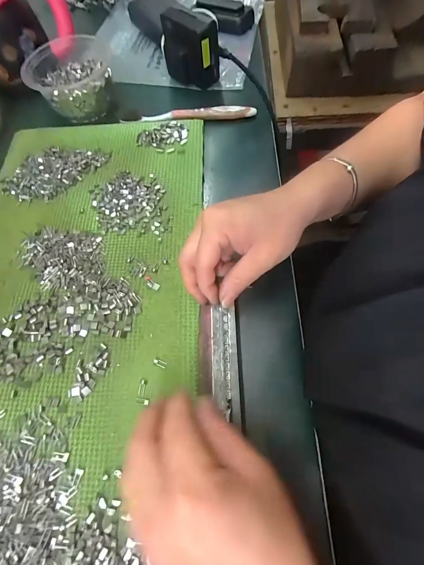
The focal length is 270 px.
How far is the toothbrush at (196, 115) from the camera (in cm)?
36.6
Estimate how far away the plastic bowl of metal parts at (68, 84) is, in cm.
37.0
